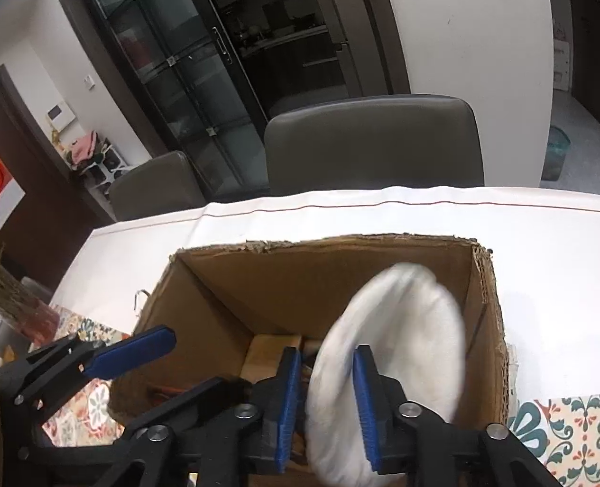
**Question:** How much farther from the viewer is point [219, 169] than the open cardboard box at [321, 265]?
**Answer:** About 163.7 centimeters

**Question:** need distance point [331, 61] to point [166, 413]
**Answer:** About 325.4 centimeters

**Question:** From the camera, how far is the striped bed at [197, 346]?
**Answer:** I can't find the striped bed in this picture.

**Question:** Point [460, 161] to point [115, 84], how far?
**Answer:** About 187.0 centimeters

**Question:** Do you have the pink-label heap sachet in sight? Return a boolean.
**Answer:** False

